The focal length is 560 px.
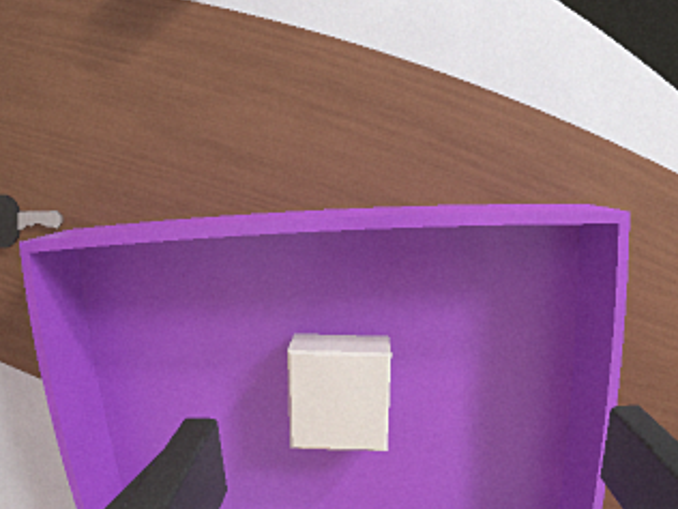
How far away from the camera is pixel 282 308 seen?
25.0cm

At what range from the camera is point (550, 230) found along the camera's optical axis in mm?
239

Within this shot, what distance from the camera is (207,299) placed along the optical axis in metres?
0.251

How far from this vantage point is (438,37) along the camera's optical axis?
234 mm

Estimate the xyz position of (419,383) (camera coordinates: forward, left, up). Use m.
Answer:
(0.252, -0.037, -0.060)

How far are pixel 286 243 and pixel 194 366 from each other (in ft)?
0.243

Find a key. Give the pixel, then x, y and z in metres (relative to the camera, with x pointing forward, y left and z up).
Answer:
[9, 220], at (0.250, 0.167, 0.020)

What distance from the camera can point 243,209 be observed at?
0.247 m

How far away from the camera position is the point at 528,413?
0.828ft

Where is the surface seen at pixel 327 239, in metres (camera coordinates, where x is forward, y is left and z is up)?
(0.244, 0.005, 0.007)

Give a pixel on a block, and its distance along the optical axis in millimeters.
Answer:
(340, 391), 227 millimeters

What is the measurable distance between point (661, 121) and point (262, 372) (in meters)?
0.228

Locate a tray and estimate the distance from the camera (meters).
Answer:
[460,402], 0.253 meters

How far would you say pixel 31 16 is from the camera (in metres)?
0.237

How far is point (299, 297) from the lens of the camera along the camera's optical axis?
9.79 inches
